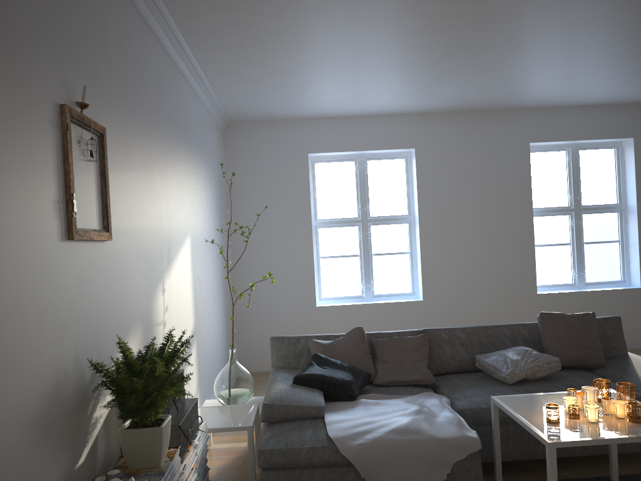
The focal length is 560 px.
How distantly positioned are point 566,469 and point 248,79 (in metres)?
3.65

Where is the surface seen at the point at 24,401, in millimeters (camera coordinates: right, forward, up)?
(-833, 1561, -427)

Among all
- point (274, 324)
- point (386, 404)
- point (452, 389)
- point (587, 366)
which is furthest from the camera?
point (274, 324)

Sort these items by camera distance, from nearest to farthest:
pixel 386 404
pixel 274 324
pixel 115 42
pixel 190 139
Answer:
1. pixel 115 42
2. pixel 386 404
3. pixel 190 139
4. pixel 274 324

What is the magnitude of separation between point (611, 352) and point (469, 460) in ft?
6.11

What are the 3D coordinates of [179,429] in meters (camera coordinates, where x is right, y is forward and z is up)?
(-0.59, 2.33, -0.76)

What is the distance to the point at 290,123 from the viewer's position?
6187 mm

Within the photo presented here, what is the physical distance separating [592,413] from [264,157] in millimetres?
4469

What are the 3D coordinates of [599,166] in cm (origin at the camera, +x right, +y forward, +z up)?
(331, 657, 97)

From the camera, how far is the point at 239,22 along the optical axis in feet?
11.3

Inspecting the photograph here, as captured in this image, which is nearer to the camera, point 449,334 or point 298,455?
point 298,455

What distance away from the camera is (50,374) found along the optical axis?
173 cm

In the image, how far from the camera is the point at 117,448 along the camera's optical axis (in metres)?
2.29

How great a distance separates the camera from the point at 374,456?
8.65ft

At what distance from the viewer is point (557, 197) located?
6.55 m

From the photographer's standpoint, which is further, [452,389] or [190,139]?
[190,139]

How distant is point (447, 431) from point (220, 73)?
3.19 metres

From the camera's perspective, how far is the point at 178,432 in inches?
91.7

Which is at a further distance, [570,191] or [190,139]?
[570,191]

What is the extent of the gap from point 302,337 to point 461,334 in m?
1.14

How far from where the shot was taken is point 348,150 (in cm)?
621

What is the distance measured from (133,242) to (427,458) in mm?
1742

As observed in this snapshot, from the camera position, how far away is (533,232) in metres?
6.29
